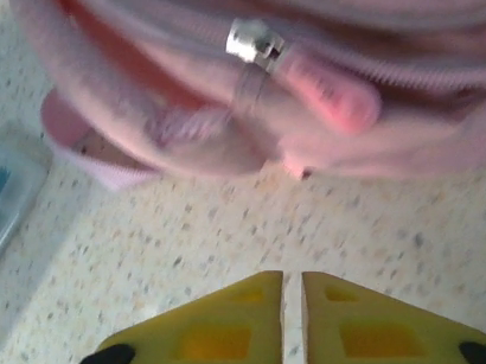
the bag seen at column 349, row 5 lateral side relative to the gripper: Right
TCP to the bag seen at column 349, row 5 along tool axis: 7.6 centimetres
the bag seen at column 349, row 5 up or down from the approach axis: Up
